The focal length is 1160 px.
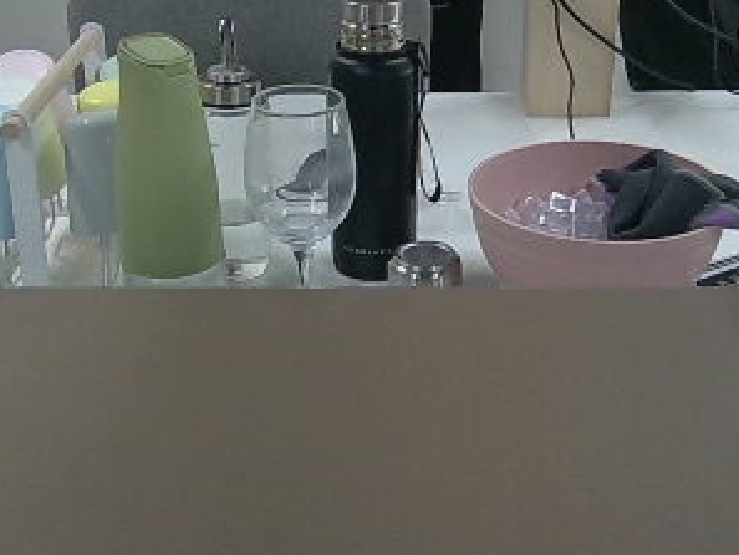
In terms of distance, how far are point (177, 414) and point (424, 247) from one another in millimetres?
324

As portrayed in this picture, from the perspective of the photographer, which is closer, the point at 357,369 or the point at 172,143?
the point at 357,369

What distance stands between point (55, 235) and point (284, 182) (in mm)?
207

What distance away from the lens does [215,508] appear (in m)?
0.531

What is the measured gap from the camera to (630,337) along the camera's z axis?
65.7cm

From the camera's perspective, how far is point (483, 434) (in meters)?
0.578

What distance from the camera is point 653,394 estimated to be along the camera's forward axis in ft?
1.988

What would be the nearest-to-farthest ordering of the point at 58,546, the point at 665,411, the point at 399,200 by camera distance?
the point at 58,546, the point at 665,411, the point at 399,200

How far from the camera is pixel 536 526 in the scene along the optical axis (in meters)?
0.517

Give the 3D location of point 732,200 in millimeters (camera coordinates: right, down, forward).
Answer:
(259, -55, 818)

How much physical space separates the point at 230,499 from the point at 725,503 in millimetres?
225

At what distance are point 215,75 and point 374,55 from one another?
12.6 centimetres

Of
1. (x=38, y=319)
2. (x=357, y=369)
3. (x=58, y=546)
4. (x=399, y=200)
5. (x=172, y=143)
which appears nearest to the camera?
(x=58, y=546)

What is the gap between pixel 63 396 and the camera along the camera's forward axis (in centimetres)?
61.3

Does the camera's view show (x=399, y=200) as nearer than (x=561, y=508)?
No

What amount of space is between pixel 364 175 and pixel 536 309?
25.0 cm

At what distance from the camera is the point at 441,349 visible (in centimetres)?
65.0

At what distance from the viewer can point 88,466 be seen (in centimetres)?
56.1

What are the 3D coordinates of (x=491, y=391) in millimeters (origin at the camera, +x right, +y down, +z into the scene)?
(64, 60, 611)

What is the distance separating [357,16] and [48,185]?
0.261m

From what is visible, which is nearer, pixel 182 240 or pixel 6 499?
pixel 6 499

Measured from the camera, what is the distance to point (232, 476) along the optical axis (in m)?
0.551

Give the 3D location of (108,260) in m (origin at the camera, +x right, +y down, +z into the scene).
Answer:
(-0.191, -0.013, 0.848)
